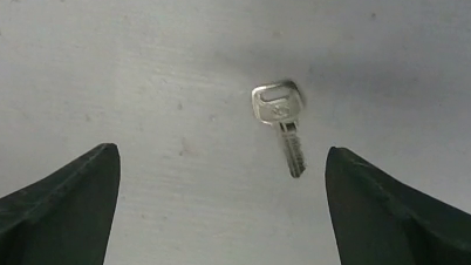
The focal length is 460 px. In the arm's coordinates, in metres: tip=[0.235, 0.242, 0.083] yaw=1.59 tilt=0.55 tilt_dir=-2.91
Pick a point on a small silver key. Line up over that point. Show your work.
Small silver key: pixel (278, 102)
Going straight down, the gripper lands at: (245, 81)
Gap right in the picture ≈ 0.017 m
Gap up in the picture ≈ -0.010 m
Picture right, in the arm's axes = (cos(yaw), sin(yaw)) = (cos(1.59), sin(1.59)) = (-0.019, 1.000)
Picture up, in the arm's axes = (-sin(yaw), cos(yaw)) = (-1.000, -0.019)
Move = gap right * picture right + gap up * picture up = 0.017 * (-0.019, 1.000) + (-0.010) * (-1.000, -0.019) = (0.010, 0.017) m
New position = tip + move = (0.235, 0.242) + (0.010, 0.017) = (0.245, 0.259) m
Distance to move = sqrt(0.010^2 + 0.017^2) = 0.01972 m
Already lined up (within 0.02 m)? 0.01972 < 0.02, so yes
